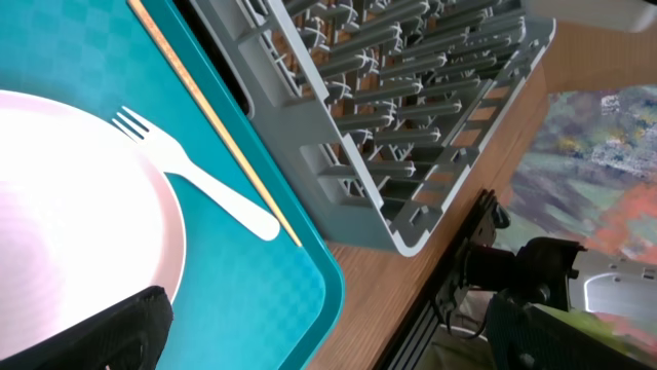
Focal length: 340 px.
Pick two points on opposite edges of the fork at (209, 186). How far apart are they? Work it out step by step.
Actual size ≈ 15.5 cm
Opposite edges: (117, 114), (274, 237)
Apparent size = sqrt((274 - 117)^2 + (237 - 114)^2) = 199 px
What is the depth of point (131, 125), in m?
0.225
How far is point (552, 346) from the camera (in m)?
0.068
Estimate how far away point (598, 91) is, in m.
0.754
